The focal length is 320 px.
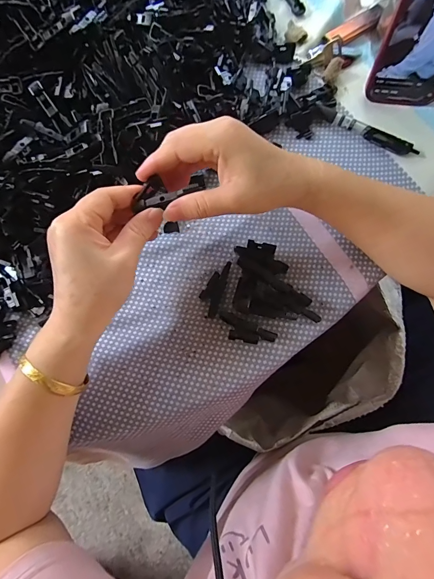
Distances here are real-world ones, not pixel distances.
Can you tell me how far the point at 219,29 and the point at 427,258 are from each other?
1.066 ft

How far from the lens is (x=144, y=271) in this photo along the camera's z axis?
1.062ft

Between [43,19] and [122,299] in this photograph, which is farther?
[43,19]

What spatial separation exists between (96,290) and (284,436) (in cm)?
37.3

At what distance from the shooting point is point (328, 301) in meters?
0.310

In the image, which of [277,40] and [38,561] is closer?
[38,561]

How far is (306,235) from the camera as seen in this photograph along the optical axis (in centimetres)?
32.6

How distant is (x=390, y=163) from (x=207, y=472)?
46.9cm

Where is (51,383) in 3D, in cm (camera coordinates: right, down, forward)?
(-11.9, 6.8, 23.4)

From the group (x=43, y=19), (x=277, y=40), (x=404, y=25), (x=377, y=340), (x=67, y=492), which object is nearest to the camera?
(x=404, y=25)

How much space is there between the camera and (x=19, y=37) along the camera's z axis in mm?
327

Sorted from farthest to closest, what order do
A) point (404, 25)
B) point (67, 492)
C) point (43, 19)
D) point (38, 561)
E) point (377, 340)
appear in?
point (67, 492), point (377, 340), point (43, 19), point (404, 25), point (38, 561)

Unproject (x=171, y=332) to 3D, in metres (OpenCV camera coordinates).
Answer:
(-0.043, 0.041, 0.307)

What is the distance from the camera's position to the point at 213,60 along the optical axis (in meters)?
0.357

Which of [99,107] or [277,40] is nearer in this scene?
[99,107]

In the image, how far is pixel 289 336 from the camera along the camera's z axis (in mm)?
304

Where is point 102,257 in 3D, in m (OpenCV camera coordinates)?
(-0.077, -0.021, 0.219)

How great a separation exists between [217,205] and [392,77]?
0.850 ft

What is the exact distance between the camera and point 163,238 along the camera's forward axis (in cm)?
32.6

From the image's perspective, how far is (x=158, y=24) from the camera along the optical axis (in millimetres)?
338

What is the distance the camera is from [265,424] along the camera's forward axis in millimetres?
510

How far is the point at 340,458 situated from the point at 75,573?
0.245m

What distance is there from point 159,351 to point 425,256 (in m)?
0.246
